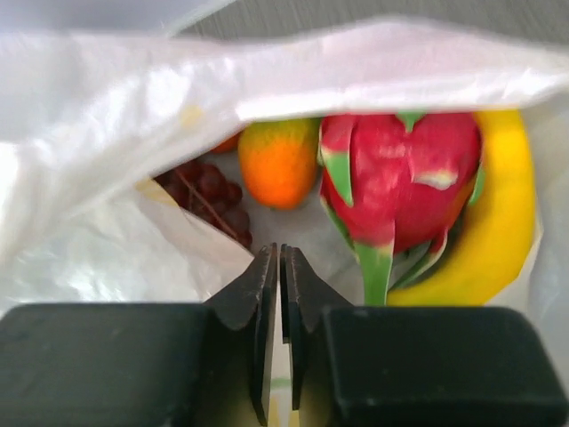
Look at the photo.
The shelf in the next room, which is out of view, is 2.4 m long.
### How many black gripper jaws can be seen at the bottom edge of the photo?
Two

### Estimate the true distance between the spot at pixel (385,208) and the point near (280,165). Use cm. Leave out the unit.
8.0

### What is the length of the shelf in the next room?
The shelf in the next room is 2.4 m long.

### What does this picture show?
A black gripper is in front of an open white plastic bag holding a dragon fruit, a banana, dark red grapes and a round orange-and-green fruit.

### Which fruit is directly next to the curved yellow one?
The red dragon fruit

